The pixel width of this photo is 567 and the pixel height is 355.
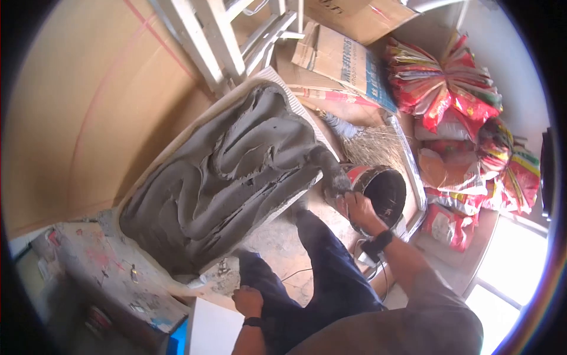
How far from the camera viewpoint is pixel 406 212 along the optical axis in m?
1.126

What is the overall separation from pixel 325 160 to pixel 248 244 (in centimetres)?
63.1

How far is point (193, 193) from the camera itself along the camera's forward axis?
0.494 m

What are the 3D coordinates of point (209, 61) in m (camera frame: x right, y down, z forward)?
(-0.186, -0.307, 0.405)

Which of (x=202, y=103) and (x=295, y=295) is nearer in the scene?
(x=202, y=103)

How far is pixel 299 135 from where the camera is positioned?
0.540m

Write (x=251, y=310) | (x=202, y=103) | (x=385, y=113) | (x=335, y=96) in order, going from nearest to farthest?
(x=251, y=310)
(x=202, y=103)
(x=335, y=96)
(x=385, y=113)

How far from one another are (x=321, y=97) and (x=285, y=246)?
2.699 ft

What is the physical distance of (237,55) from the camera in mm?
414

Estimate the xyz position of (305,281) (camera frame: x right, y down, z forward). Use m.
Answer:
(0.187, 0.714, 1.059)

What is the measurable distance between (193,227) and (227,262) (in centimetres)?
52.3

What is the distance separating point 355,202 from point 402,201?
423 mm

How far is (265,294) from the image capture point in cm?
54.0

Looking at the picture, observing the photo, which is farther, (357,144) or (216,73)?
(357,144)

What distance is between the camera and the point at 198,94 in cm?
63.7

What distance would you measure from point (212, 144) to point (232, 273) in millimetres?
788

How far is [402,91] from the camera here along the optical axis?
2.474 ft

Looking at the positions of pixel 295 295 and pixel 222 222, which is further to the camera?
pixel 295 295

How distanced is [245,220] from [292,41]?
864mm

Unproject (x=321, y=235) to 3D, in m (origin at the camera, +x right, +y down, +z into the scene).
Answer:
(0.172, 0.237, 0.668)

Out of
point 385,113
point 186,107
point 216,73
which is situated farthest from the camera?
point 385,113

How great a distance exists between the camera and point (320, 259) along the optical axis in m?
0.600

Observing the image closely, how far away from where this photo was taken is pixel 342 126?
33.80 inches
